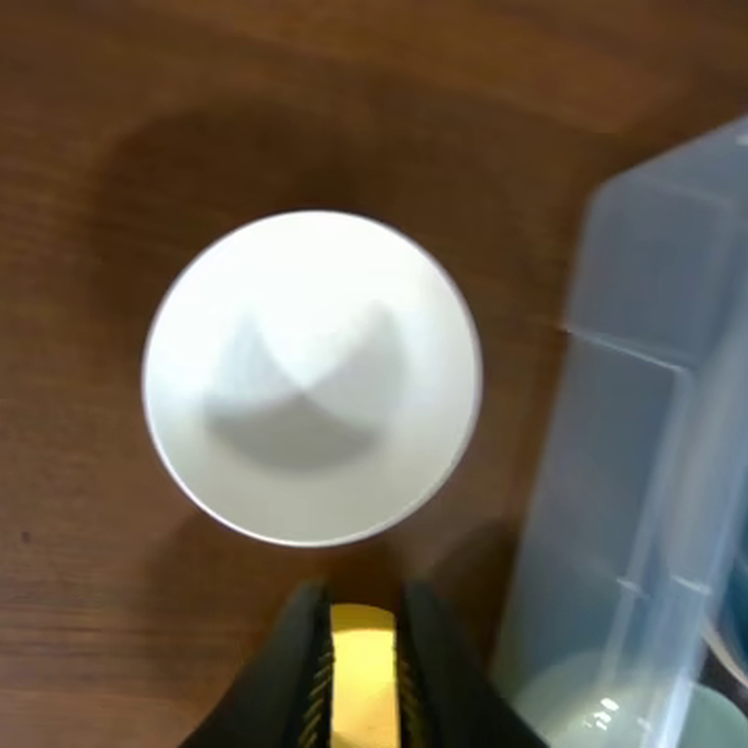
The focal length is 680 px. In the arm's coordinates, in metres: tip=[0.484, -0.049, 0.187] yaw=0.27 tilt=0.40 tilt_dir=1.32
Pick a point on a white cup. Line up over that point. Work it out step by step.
White cup: pixel (314, 366)
Where the gripper would land: (273, 405)
Offset right in the image ≈ 0.018 m
Offset up in the image ≈ 0.016 m
Image right, in the arm's axes = (cos(yaw), sin(yaw)) = (cos(0.27), sin(0.27)) = (0.964, 0.267)
Image up, in the arm's axes = (-sin(yaw), cos(yaw)) = (-0.267, 0.964)
Move = offset right · image right + offset up · image up = 0.018 · (0.964, 0.267) + 0.016 · (-0.267, 0.964) = (0.013, 0.020) m
Target = tip + move = (0.484, -0.049) + (0.013, 0.020) = (0.497, -0.029) m
Distance to move = √(0.013² + 0.020²) = 0.024 m
Already lined up (within 0.02 m)? 0.024 ≥ 0.02, so no
